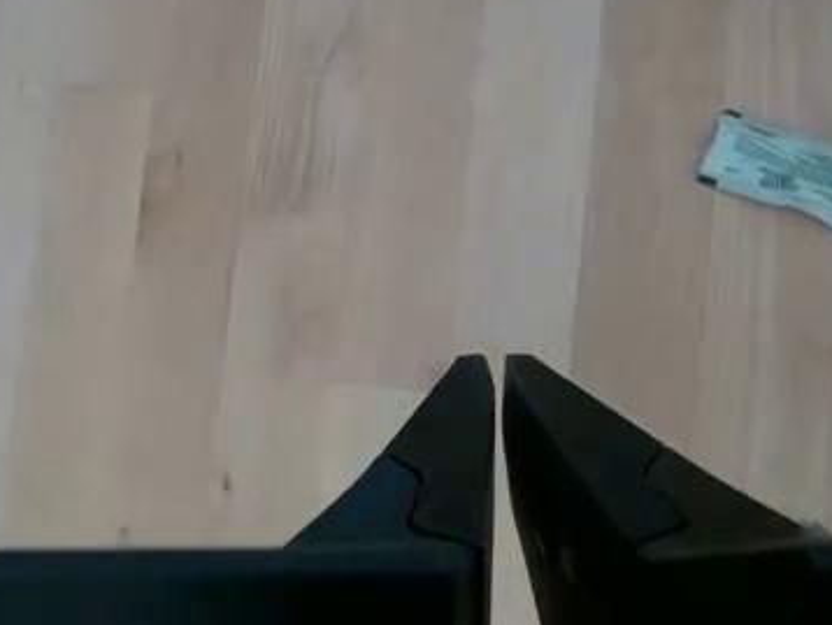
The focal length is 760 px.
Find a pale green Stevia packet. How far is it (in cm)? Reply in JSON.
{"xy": [772, 166], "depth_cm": 27.3}
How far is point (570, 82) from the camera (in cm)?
29.3
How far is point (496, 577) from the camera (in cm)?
28.3
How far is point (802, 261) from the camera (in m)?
0.27
